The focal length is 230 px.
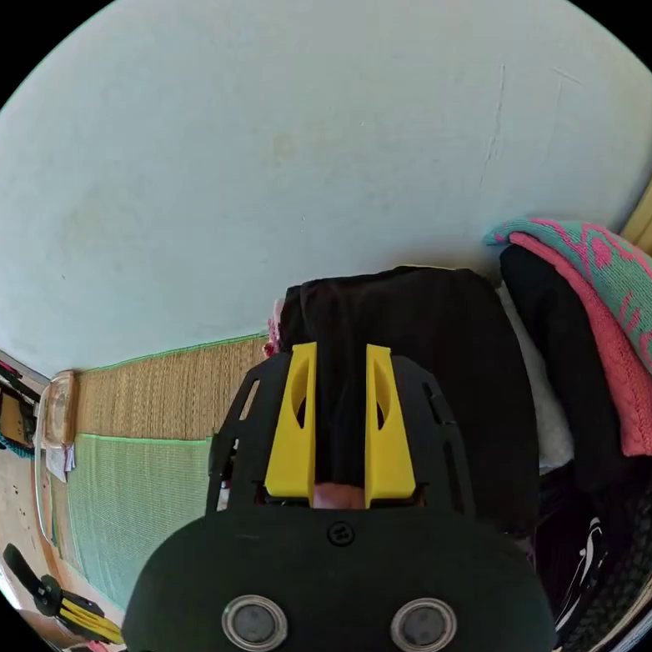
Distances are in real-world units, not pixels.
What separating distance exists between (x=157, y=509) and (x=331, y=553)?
2.319 feet

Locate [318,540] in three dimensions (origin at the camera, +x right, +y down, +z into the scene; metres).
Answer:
(-0.003, 0.047, 0.038)

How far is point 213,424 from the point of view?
485 mm

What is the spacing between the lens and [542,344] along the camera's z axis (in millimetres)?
218

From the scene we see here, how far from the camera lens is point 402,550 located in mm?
34

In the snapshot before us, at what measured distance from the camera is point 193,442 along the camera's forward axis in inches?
18.46

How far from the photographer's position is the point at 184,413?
1.680 ft

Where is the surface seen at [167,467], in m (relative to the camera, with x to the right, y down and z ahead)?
(-0.414, 0.342, 0.445)

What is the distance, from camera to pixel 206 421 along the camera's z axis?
493 millimetres

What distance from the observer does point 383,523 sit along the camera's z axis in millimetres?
40

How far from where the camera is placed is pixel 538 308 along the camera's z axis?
0.718ft

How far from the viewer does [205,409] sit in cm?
50.8

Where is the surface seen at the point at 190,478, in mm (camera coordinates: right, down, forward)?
(-331, 349, 424)
